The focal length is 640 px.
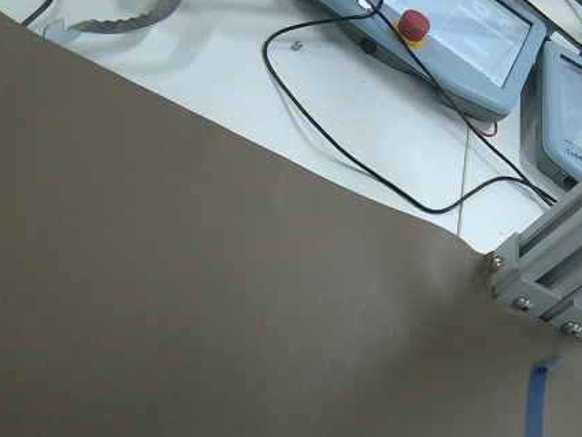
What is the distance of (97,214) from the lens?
10.89 inches

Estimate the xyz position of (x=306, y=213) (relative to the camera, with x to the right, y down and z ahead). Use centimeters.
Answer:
(0.8, -0.3, 32.2)

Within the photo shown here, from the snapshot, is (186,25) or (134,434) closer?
(134,434)

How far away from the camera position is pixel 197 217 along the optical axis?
29.5 cm

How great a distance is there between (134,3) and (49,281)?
1.138 feet

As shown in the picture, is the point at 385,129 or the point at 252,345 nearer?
the point at 252,345

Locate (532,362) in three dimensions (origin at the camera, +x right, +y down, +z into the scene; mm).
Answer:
(125, 74, 320)

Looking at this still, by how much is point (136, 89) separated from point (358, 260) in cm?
14.0

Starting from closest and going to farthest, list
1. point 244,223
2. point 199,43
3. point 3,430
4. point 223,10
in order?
point 3,430
point 244,223
point 199,43
point 223,10

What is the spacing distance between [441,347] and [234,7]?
39.5cm

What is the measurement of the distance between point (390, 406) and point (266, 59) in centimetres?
36.4

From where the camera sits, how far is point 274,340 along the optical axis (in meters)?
0.272

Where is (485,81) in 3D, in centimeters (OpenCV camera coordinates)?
(19.0, -13.4, 61.9)

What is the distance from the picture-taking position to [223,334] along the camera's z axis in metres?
0.264

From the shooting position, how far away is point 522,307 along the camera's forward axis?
33.1 cm

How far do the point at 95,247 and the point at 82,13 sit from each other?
300 millimetres

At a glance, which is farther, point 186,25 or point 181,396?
point 186,25

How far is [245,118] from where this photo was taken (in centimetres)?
50.6

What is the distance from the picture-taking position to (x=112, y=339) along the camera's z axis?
0.246 meters

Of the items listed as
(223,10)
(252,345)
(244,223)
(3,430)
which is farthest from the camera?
(223,10)

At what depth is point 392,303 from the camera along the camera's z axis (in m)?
0.308

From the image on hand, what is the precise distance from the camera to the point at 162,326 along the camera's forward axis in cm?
25.7

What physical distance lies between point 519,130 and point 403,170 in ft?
0.608
